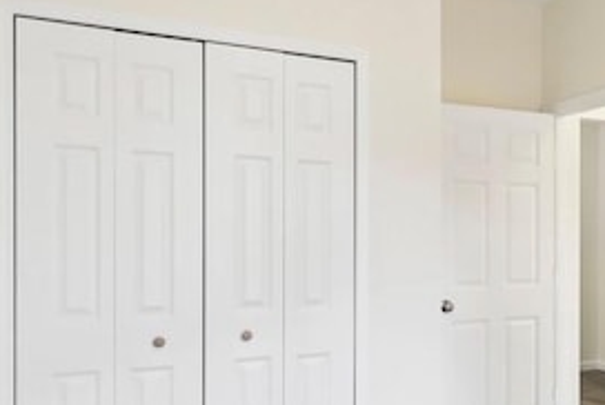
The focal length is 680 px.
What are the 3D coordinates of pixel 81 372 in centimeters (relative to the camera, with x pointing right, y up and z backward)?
(-72, -58, -249)

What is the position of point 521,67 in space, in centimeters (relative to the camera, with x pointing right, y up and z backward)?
(131, 81, -398)

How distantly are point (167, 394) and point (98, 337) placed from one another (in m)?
0.31

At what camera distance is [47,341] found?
8.09 feet

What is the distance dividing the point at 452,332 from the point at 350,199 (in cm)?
121

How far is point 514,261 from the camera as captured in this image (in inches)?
146

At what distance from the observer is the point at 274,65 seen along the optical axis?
2.75 m

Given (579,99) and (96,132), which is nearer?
(96,132)

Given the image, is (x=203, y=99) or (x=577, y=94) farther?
(x=577, y=94)

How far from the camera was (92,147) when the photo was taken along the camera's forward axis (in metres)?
2.54

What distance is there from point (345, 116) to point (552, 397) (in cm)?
215

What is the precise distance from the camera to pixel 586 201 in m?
6.27

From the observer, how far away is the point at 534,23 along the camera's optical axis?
4.02 m

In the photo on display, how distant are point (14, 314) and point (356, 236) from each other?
120 cm

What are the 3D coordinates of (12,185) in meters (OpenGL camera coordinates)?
(-0.89, 0.04, -2.45)

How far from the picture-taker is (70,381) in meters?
2.48

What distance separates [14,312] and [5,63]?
79 centimetres

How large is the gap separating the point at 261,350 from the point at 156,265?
0.49 meters

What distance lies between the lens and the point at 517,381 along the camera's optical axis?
3674mm

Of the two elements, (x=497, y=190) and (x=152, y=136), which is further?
(x=497, y=190)

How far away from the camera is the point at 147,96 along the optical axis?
2607 millimetres
